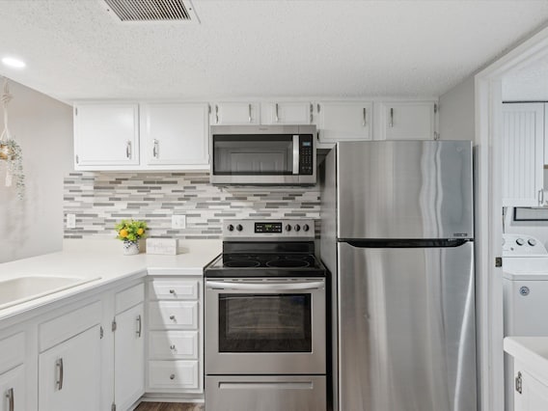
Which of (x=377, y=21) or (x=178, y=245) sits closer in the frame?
(x=377, y=21)

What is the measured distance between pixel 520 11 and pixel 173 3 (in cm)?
141

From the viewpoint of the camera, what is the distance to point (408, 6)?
4.28 feet

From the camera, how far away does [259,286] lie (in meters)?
1.96

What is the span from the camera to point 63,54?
1.76m

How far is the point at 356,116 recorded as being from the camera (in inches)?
93.8

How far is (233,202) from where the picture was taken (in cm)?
272

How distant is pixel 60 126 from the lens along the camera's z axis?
2.81 meters

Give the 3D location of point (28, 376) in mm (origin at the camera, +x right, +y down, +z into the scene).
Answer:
(-965, 673, 1308)

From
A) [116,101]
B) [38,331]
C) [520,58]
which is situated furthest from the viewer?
[116,101]

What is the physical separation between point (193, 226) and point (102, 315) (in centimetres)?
109

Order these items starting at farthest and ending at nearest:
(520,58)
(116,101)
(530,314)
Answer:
(116,101), (530,314), (520,58)

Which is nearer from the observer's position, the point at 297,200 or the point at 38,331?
the point at 38,331

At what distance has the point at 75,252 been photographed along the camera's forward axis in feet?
8.94

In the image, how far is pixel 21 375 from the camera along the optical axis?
128cm

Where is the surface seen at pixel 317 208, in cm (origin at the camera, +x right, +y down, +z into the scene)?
(36, 3, 270)

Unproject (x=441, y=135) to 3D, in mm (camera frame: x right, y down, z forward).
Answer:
(1187, -496, 2320)

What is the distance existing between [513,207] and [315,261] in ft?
5.64

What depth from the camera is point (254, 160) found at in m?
2.29

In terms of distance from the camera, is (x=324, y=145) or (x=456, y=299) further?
(x=324, y=145)

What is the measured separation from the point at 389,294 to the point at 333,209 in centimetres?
57

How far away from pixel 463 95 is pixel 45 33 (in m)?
2.31

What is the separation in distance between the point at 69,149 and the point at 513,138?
355cm
